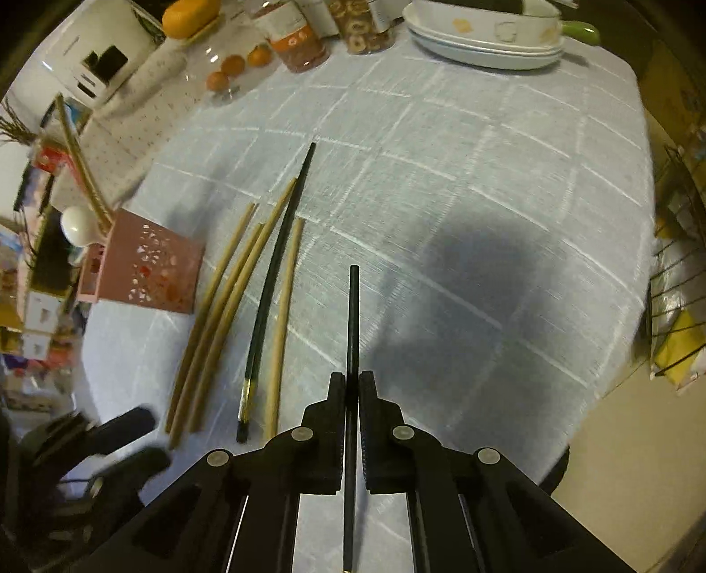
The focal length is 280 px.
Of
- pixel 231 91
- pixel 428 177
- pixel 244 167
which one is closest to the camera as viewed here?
pixel 428 177

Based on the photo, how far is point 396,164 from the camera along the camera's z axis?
18.4cm

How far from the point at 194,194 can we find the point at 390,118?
22.2 centimetres

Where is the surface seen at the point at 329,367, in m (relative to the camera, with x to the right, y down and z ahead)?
(-0.015, 0.050, 0.165)

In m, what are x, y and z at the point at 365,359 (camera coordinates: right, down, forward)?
(0.007, 0.043, 0.159)

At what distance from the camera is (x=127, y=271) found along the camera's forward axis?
153mm

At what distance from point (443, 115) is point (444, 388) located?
200mm

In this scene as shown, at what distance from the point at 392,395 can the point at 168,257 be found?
0.204 m

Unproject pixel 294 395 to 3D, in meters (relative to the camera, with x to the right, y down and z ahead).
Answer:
(-0.039, 0.071, 0.168)

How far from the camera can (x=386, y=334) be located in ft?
0.521

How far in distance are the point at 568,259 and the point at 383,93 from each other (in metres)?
0.204

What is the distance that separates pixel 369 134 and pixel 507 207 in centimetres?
12.1

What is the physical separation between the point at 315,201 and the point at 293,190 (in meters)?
0.025

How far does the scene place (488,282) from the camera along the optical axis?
0.146 metres

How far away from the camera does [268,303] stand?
7.45 inches

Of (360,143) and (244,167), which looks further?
(244,167)

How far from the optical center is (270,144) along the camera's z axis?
235 mm

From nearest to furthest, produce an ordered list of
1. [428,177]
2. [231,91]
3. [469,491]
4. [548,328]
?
[469,491] < [548,328] < [428,177] < [231,91]

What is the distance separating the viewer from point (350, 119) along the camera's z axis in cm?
20.9

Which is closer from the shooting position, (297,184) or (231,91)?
(297,184)

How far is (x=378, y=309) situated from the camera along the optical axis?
0.538ft

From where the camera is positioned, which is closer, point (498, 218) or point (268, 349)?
point (498, 218)

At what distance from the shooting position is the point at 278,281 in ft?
0.631
